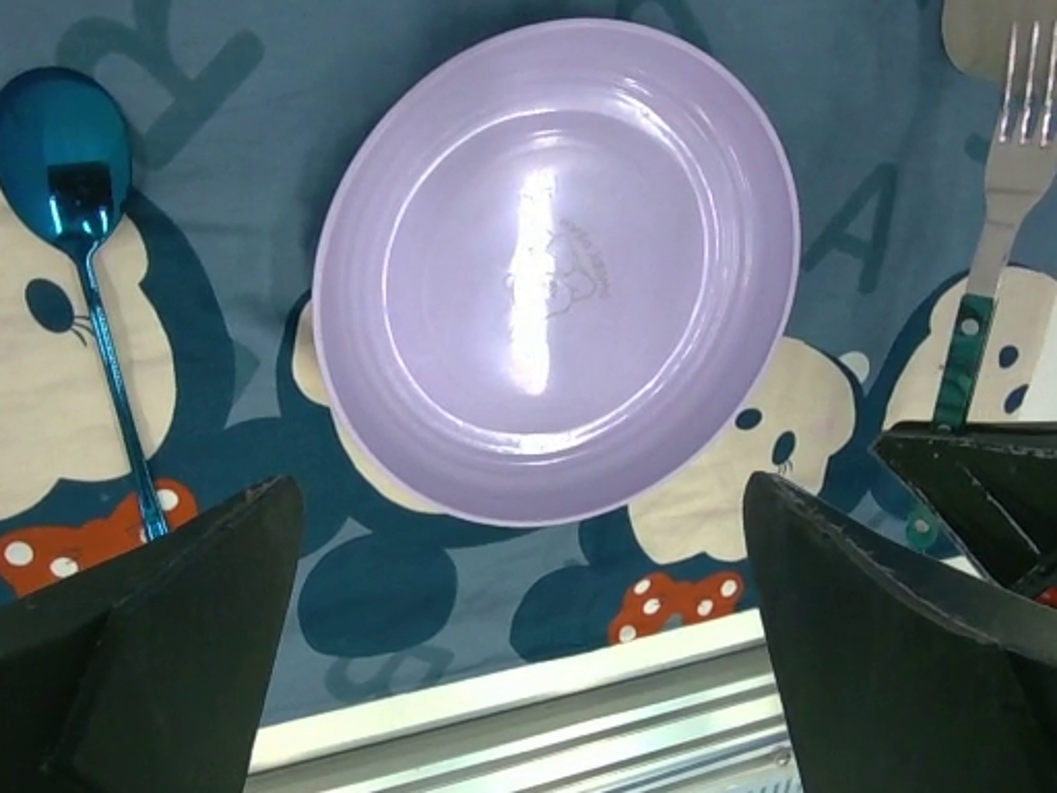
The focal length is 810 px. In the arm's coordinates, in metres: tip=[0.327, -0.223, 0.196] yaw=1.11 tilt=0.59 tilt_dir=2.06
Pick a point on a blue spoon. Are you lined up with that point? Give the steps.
Blue spoon: pixel (60, 151)
Where the gripper would land: (360, 279)
Offset right in the image ≈ -0.089 m
Offset up in the image ≈ 0.049 m
Image right, in the arm's axes = (cos(yaw), sin(yaw)) = (cos(1.11), sin(1.11)) = (0.445, 0.896)
Image up, in the arm's axes = (-sin(yaw), cos(yaw)) = (-0.896, 0.445)
Move = offset right * image right + offset up * image up = -0.089 * (0.445, 0.896) + 0.049 * (-0.896, 0.445) = (-0.084, -0.058) m
New position = tip + move = (0.327, -0.223) + (-0.084, -0.058) = (0.243, -0.281) m
Length of the move = sqrt((-0.084)^2 + (-0.058)^2) = 0.102 m
Lined up (within 0.02 m)? 0.102 >= 0.02, so no
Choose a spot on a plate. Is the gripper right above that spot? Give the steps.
Plate: pixel (556, 259)
Where the gripper would land: (360, 279)
Offset right in the image ≈ 0.080 m
Offset up in the image ≈ -0.002 m
Image right, in the arm's axes = (cos(yaw), sin(yaw)) = (cos(1.11), sin(1.11)) = (0.445, 0.896)
Image up, in the arm's axes = (-sin(yaw), cos(yaw)) = (-0.896, 0.445)
Move = offset right * image right + offset up * image up = 0.080 * (0.445, 0.896) + (-0.002) * (-0.896, 0.445) = (0.037, 0.071) m
New position = tip + move = (0.327, -0.223) + (0.037, 0.071) = (0.364, -0.152) m
Length of the move = sqrt(0.037^2 + 0.071^2) = 0.080 m
Lined up (within 0.02 m)? 0.080 >= 0.02, so no
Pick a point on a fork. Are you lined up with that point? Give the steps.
Fork: pixel (1029, 141)
Where the gripper would land: (360, 279)
Offset right in the image ≈ 0.265 m
Offset up in the image ≈ 0.041 m
Image right, in the arm's axes = (cos(yaw), sin(yaw)) = (cos(1.11), sin(1.11)) = (0.445, 0.896)
Image up, in the arm's axes = (-sin(yaw), cos(yaw)) = (-0.896, 0.445)
Move = offset right * image right + offset up * image up = 0.265 * (0.445, 0.896) + 0.041 * (-0.896, 0.445) = (0.081, 0.256) m
New position = tip + move = (0.327, -0.223) + (0.081, 0.256) = (0.408, 0.033) m
Length of the move = sqrt(0.081^2 + 0.256^2) = 0.269 m
Lined up (within 0.02 m)? 0.269 >= 0.02, so no
